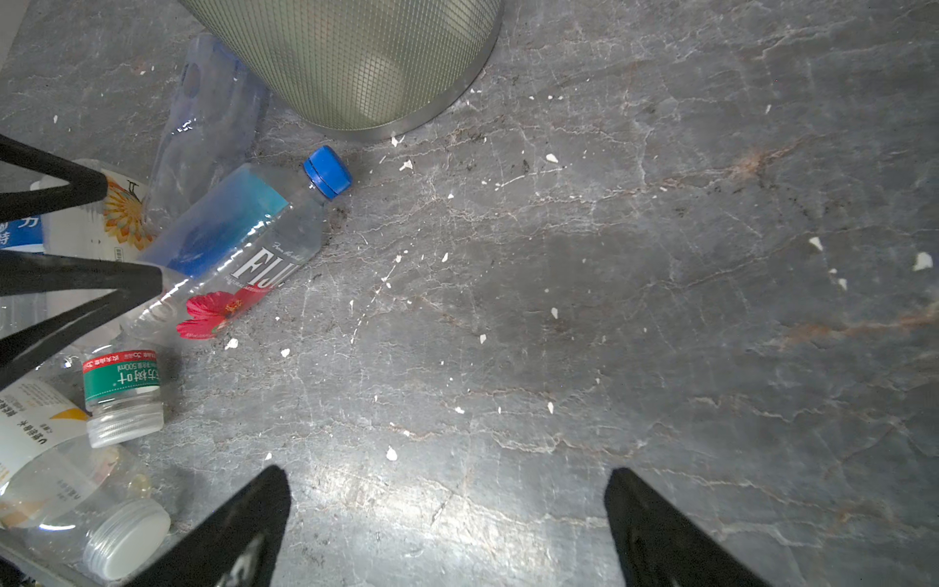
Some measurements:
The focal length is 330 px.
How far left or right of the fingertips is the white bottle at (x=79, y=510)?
24.9 centimeters left
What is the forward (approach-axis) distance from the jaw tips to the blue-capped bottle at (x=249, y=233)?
Roughly 14.8 centimeters
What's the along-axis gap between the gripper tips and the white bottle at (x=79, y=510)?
Roughly 7.8 centimeters
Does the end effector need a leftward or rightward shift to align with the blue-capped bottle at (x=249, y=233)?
Left
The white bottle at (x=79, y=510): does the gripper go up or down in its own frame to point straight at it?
Down
